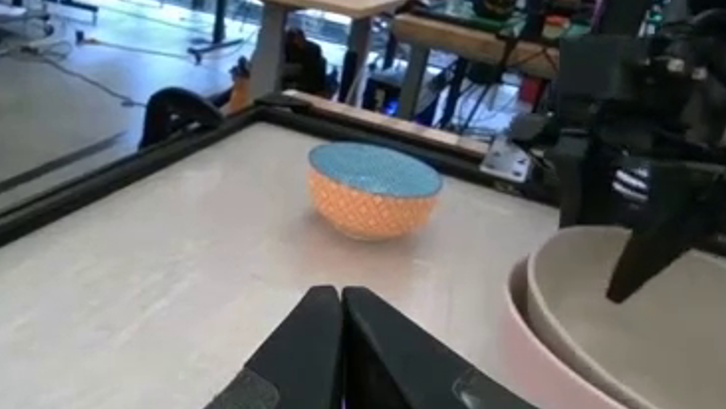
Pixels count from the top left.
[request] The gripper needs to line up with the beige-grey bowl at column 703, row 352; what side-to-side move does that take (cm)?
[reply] right by 23.2
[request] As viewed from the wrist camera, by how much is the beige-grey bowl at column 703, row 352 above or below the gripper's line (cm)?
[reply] down by 14.8
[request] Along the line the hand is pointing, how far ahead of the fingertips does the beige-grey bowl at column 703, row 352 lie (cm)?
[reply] 22.0
